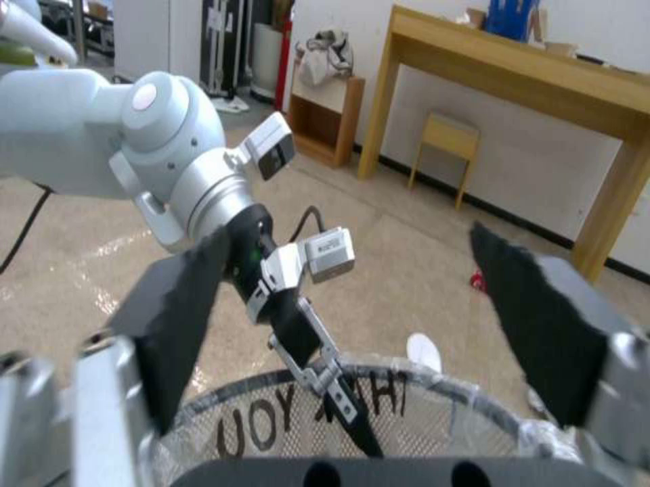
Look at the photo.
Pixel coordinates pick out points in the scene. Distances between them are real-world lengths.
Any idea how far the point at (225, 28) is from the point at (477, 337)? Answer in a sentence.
It comes to 2.62 meters.
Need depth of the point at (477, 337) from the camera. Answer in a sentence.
The camera is 1.21 meters from the point at (477, 337).
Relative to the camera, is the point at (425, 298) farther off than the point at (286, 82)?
Nope
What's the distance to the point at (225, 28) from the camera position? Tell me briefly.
Close to 2.74 meters.
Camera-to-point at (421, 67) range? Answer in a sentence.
The point at (421, 67) sits about 2.21 meters away.
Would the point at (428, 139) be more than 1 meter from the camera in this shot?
Yep
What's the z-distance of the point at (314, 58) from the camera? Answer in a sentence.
I'd say 2.06 meters.
